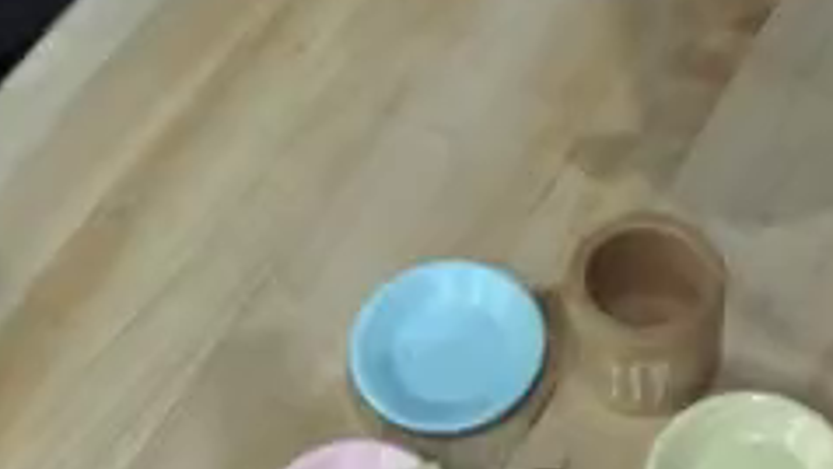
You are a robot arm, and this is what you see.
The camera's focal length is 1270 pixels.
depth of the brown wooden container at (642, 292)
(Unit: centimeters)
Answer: 48.9 centimeters from the camera.
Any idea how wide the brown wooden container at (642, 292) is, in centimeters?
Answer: It's about 5.8 centimeters across.
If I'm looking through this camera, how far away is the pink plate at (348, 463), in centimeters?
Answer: Roughly 49.4 centimeters.
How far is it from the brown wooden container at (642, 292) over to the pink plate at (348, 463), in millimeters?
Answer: Best guess: 132 millimeters.
